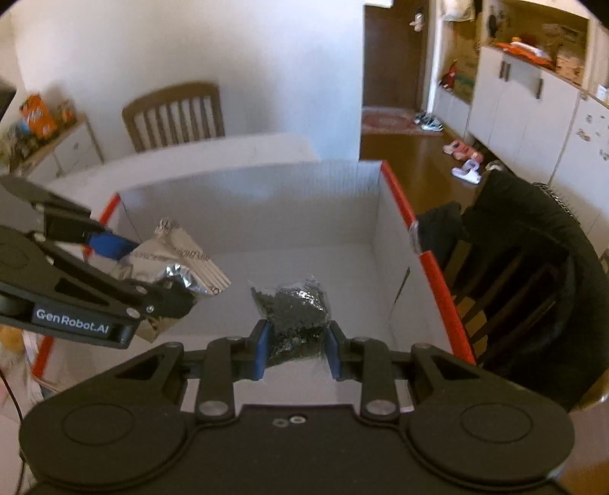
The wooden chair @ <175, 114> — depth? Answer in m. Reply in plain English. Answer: Measured from the camera, the wooden chair @ <175, 114> is 1.041m away.
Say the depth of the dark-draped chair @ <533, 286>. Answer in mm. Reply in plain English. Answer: The dark-draped chair @ <533, 286> lies at roughly 373mm from the camera.
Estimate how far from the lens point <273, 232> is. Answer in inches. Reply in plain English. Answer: The estimated depth of point <273, 232> from the camera is 12.2in.
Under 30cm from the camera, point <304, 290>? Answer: yes
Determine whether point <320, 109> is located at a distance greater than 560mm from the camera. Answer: yes
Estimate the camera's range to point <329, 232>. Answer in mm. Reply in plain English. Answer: From the viewpoint of this photo, point <329, 232> is 312mm away.
